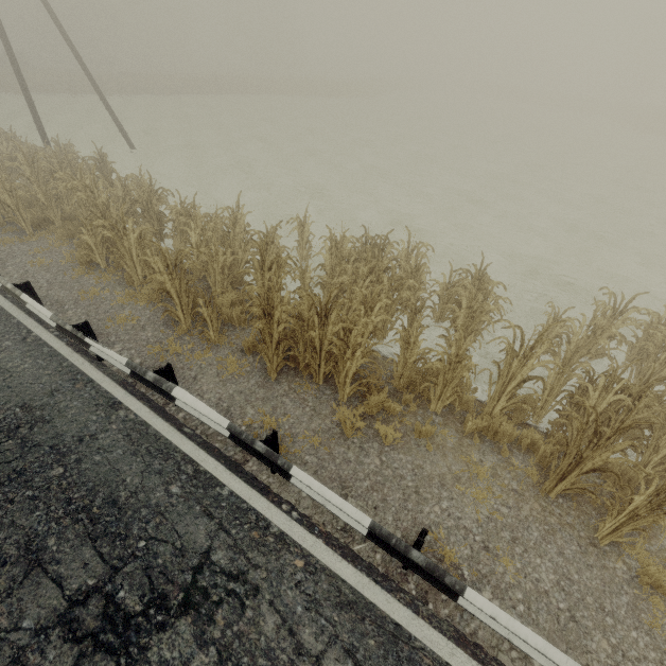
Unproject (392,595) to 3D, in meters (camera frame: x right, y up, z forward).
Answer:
(0.65, -2.85, 3.69)

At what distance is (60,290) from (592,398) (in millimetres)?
10810

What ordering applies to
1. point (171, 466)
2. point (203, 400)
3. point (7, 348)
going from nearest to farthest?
1. point (171, 466)
2. point (203, 400)
3. point (7, 348)

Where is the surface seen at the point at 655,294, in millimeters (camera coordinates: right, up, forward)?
(10093, 1206, 10526)

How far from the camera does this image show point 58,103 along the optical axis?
3094 centimetres

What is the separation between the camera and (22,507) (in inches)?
160

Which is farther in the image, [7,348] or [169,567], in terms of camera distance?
[7,348]

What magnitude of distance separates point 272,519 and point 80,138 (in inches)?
1113

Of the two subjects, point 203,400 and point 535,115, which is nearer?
point 203,400

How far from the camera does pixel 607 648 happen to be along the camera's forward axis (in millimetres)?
3559

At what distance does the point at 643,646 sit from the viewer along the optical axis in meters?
3.59

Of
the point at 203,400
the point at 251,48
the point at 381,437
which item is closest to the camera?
the point at 381,437

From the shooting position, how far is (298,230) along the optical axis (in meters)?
9.40

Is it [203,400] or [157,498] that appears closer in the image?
[157,498]

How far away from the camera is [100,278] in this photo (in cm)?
830

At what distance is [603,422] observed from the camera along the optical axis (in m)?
5.16

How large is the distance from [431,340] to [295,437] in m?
4.25

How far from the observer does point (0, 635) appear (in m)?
3.20

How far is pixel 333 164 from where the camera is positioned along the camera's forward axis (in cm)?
2044

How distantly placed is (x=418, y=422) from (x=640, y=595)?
3080mm
